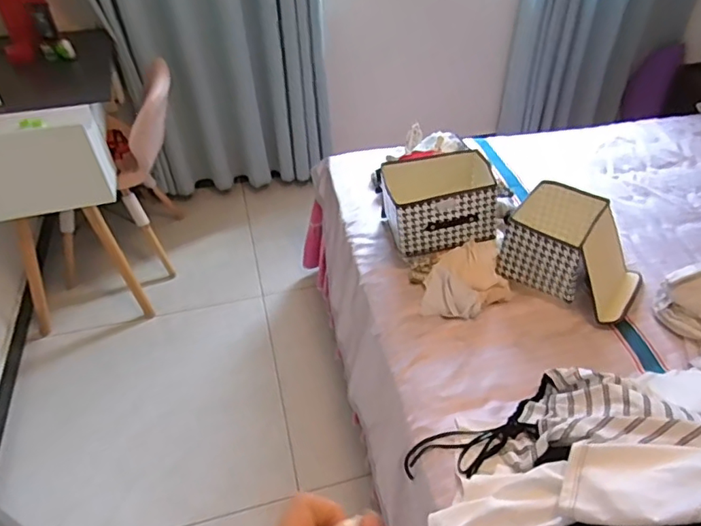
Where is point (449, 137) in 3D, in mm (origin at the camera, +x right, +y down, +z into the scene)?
(307, -386, 1649)

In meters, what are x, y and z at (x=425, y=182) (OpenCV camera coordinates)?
(0.203, -0.216, 1.431)

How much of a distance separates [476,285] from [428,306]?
0.13 m

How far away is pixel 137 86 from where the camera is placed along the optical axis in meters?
2.25

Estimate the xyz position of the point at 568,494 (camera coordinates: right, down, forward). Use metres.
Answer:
(0.344, 0.365, 0.810)

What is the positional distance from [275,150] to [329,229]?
2.895ft

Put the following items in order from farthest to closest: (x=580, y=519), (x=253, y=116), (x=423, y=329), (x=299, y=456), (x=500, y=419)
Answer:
(x=253, y=116) > (x=299, y=456) > (x=423, y=329) > (x=500, y=419) > (x=580, y=519)

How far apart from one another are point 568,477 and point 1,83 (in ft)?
7.04

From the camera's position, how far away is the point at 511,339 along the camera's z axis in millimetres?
1226

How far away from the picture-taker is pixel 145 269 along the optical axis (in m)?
2.16

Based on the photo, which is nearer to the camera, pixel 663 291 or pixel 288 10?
pixel 663 291

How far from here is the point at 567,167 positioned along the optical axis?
1.77 meters

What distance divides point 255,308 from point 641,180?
1.43 metres

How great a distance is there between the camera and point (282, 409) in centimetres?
170.3

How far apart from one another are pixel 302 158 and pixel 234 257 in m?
0.61

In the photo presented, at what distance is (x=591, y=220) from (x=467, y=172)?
0.35m

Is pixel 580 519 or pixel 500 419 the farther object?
pixel 500 419

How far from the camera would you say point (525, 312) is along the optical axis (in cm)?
125.7

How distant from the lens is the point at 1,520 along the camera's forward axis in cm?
107.7

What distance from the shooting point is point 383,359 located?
1243 millimetres

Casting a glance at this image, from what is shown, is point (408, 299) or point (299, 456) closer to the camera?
point (408, 299)

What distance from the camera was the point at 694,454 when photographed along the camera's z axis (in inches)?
30.84

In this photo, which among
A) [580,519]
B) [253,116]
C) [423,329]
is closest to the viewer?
[580,519]
